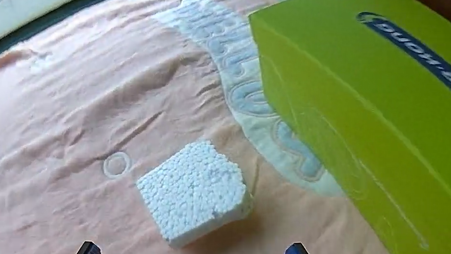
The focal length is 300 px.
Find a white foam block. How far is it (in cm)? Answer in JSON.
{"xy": [198, 193], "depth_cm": 18.2}
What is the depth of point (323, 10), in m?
0.175
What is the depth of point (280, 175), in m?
0.211
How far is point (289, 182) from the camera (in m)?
0.206
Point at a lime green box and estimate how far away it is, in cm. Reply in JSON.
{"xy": [397, 128], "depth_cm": 11.3}
